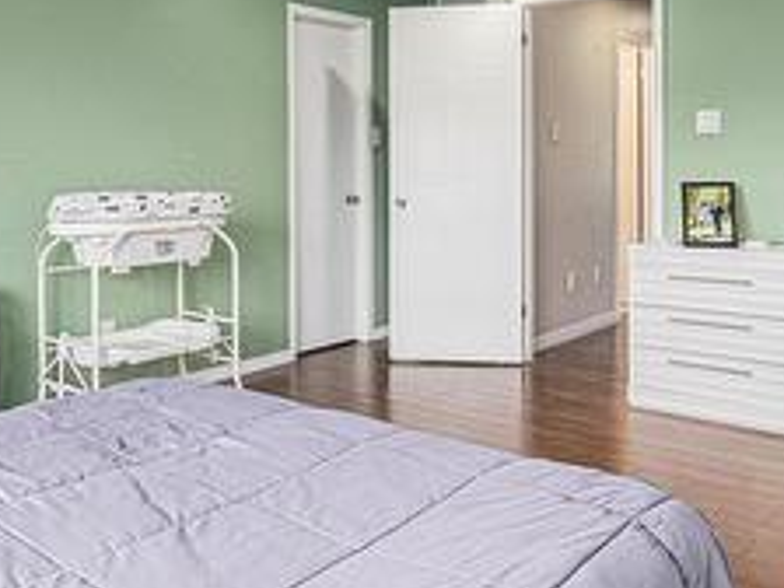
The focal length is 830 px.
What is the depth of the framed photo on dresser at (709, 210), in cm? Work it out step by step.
Opposite edges: (710, 180), (710, 248)
Physical span ≈ 33.6 cm
Span in the image = 248 - 180 = 68 px
Distance from the camera = focal length * physical span / span in the image = 830 * 33.6 / 68 = 410.1 cm
